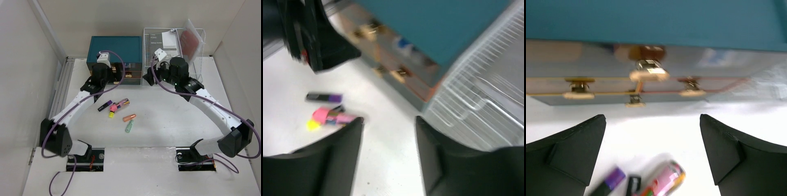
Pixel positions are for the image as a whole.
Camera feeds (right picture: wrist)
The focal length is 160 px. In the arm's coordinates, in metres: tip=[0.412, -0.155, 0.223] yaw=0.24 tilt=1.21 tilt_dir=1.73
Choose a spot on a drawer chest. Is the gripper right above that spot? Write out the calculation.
Drawer chest: pixel (648, 24)
Where the gripper would land: (633, 136)
Gap right in the picture ≈ -0.010 m (as if seen from straight overhead; perspective puts the point's pixel right of the landing spot)
Gap up in the picture ≈ 0.077 m
Picture right, in the arm's axes = (cos(yaw), sin(yaw)) = (cos(0.24), sin(0.24)) = (0.971, 0.238)
Picture up, in the arm's axes = (-sin(yaw), cos(yaw)) = (-0.238, 0.971)
Move = gap right · picture right + gap up · picture up = -0.010 · (0.971, 0.238) + 0.077 · (-0.238, 0.971) = (-0.028, 0.072) m
Target = tip + move = (0.412, -0.155) + (-0.028, 0.072) = (0.384, -0.083) m
Length of the move = √((-0.028)² + 0.072²) = 0.077 m
Lined up (within 0.02 m)? 0.077 ≥ 0.02, so no
